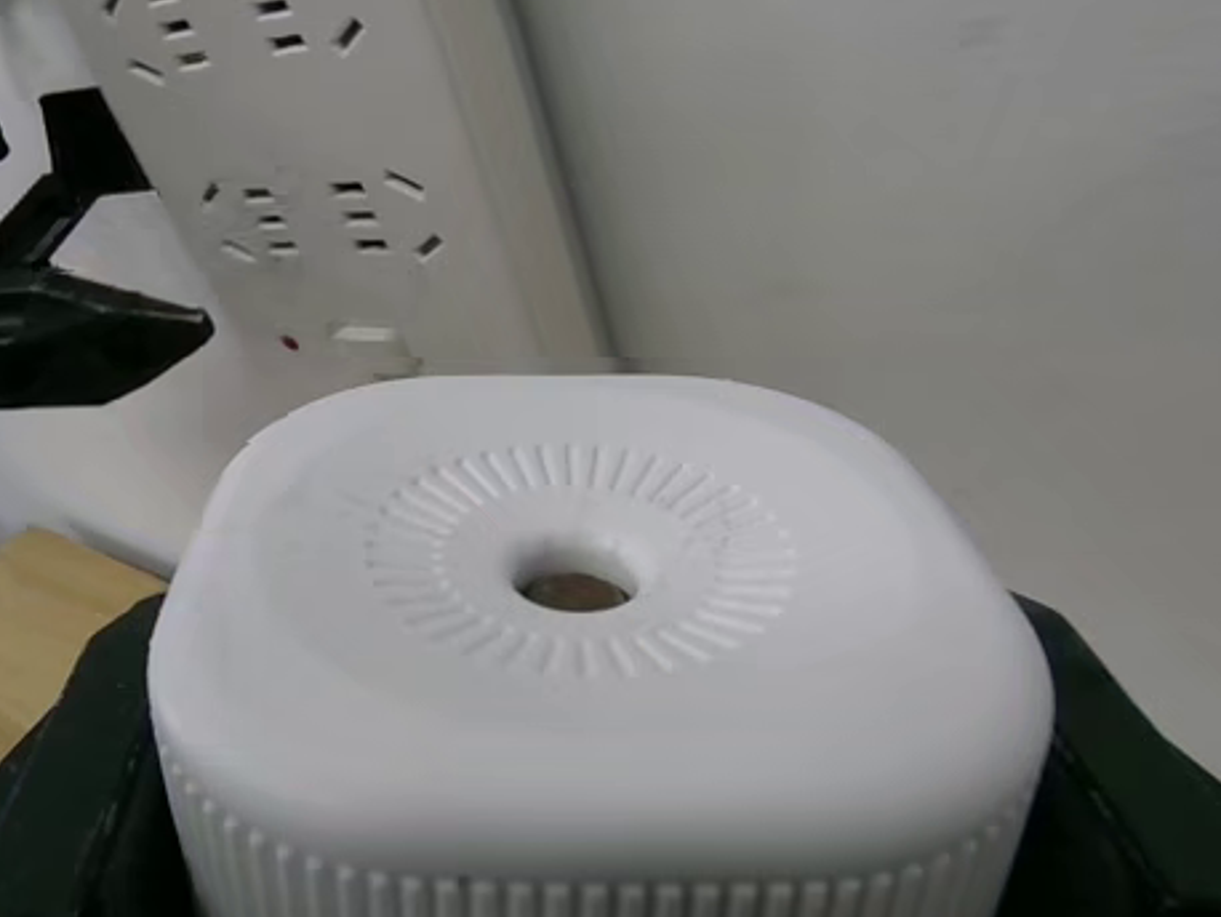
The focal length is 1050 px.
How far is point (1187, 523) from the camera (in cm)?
17.4
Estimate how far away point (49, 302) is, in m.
0.204
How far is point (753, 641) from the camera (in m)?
0.066
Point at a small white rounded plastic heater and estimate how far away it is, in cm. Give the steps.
Location: (603, 713)
Opposite edges: (163, 750), (1043, 750)
Apparent span = 1043 − 163 = 880 px
True span ≈ 5.3 cm
Distance from the camera = focal length × true span ÷ apparent span = 1050 × 5.3 ÷ 880 = 6.3 cm
